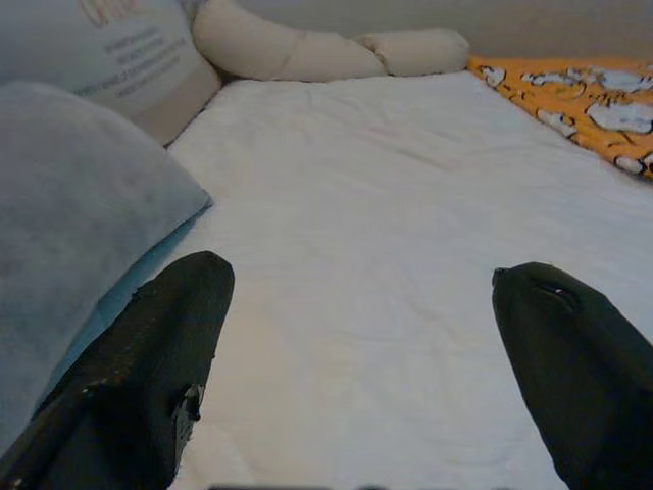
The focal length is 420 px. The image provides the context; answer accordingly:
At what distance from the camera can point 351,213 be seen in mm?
547

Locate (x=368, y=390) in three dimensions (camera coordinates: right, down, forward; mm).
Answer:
(32, 111, 326)

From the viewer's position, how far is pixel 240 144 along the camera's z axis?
29.60 inches

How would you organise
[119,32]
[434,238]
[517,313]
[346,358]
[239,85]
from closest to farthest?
[517,313]
[346,358]
[434,238]
[119,32]
[239,85]

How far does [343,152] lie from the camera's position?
2.334 feet

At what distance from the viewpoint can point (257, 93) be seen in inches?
39.53

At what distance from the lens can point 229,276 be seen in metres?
0.103

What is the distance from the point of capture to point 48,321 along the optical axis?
0.315 metres

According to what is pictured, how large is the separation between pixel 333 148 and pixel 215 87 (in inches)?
18.39

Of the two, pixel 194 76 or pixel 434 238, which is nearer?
pixel 434 238

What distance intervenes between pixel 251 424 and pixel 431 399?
5.32 inches

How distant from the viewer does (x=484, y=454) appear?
286 millimetres

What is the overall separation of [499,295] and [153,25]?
866 millimetres

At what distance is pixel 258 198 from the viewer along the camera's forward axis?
58.6 cm

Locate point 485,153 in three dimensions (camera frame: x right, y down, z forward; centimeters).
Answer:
(26.1, -15.7, 69.5)

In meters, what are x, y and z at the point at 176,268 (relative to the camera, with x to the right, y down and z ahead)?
(-0.032, 0.004, 0.089)

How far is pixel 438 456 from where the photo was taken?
11.24 inches

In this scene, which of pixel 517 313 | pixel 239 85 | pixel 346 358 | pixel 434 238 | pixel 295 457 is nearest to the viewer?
pixel 517 313

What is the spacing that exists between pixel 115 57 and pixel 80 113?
27.4cm

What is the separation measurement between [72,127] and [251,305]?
0.236 m

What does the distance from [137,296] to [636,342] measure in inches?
3.31

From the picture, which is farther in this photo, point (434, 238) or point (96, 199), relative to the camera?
point (434, 238)

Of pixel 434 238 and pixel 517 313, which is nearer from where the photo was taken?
pixel 517 313
